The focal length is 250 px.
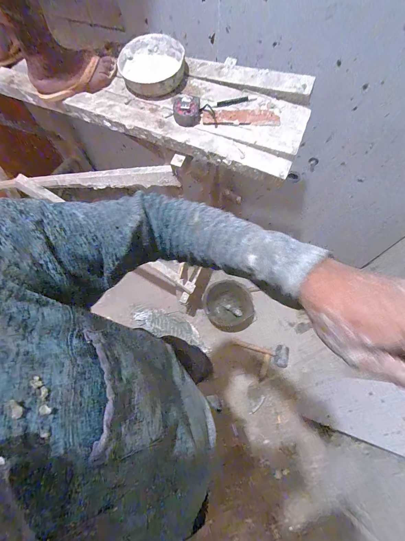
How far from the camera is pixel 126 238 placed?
0.260m

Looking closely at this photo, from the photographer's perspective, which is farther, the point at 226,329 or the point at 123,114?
the point at 226,329

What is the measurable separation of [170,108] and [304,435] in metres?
1.434

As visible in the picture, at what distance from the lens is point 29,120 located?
2.591ft

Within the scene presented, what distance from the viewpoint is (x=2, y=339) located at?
15.8 cm

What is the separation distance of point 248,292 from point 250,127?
94.1 centimetres

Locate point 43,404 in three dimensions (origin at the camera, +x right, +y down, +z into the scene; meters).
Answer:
(-0.104, 0.088, 0.163)

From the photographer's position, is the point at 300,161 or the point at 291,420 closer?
the point at 300,161

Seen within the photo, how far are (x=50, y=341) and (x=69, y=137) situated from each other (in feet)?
2.767

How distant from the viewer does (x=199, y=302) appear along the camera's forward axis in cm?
143.9

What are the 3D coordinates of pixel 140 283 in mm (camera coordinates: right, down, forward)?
(-356, 75, 1422)

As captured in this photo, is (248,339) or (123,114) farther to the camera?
(248,339)

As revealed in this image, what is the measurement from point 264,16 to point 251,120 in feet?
1.104

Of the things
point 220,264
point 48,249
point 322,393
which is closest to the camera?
point 48,249

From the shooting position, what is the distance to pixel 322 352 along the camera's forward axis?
128.2 centimetres

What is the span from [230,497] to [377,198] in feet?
4.834

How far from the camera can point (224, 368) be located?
1.365 meters

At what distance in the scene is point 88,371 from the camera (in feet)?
0.633

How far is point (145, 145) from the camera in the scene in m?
0.704

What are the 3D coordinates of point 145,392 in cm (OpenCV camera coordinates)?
(-5.7, 12.2, 24.9)

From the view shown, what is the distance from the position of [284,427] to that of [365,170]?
1.219 metres

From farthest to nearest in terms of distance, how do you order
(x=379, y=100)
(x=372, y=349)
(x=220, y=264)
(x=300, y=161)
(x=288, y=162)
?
(x=300, y=161) → (x=379, y=100) → (x=288, y=162) → (x=220, y=264) → (x=372, y=349)

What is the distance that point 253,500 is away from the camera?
1.120 metres
